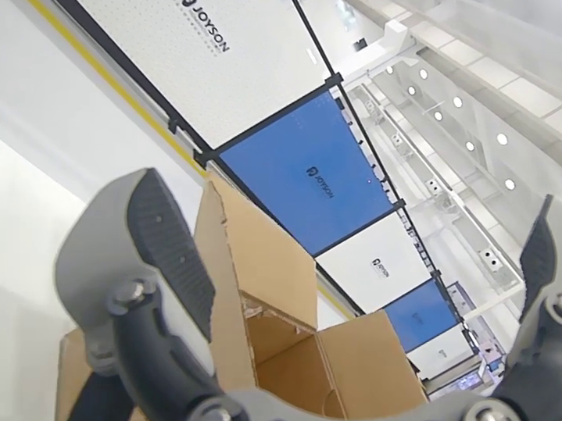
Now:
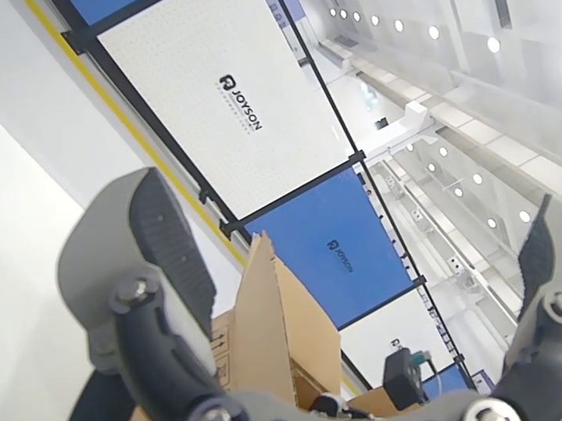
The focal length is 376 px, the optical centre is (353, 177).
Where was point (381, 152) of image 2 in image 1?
[359, 75]
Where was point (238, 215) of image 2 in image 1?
[212, 145]
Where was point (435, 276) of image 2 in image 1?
[414, 198]
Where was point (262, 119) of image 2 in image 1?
[229, 39]
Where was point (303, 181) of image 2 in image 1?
[278, 107]
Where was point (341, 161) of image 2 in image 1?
[318, 85]
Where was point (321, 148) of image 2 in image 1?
[296, 72]
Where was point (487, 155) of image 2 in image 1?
[468, 78]
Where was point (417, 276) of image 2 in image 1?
[396, 200]
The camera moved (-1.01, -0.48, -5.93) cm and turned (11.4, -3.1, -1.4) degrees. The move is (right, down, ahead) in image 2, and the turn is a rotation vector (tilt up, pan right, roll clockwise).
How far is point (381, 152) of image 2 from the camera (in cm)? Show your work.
Match in image 1: (359, 75)
Lens distortion: small
With the camera's turn undone = (359, 75) rotated by (-11.4, 3.1, 1.4) degrees = (380, 152)
Parallax in x = 380 - 381 = -1 px, too small to triangulate
Depth ~ 1251.8 cm
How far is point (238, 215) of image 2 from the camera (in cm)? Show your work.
Match in image 1: (212, 145)
Lens distortion: small
With the camera's turn undone = (212, 145) rotated by (-11.4, 3.1, 1.4) degrees = (234, 217)
Parallax in x = 234 - 238 = -4 px, too small to triangulate
Depth ~ 280.9 cm
